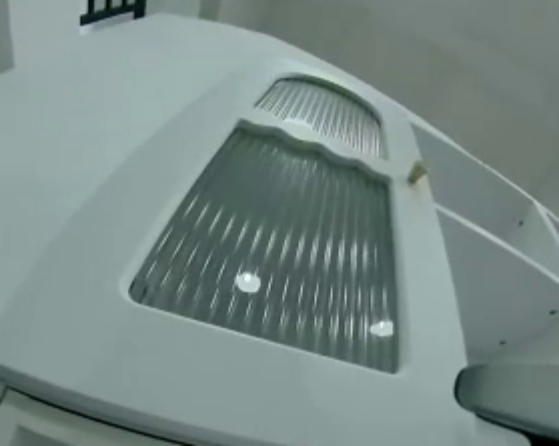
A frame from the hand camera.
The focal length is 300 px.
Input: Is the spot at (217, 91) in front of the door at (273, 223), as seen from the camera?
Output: no
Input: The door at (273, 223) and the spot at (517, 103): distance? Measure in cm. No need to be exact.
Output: About 411 centimetres, straight-line.
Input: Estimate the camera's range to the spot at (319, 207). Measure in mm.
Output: The spot at (319, 207) sits about 272 millimetres away.
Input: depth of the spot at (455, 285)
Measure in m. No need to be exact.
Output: About 0.42 metres from the camera.
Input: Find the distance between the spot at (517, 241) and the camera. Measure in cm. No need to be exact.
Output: I'd estimate 59 centimetres.
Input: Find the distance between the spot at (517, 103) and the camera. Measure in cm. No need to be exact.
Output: About 298 centimetres from the camera.
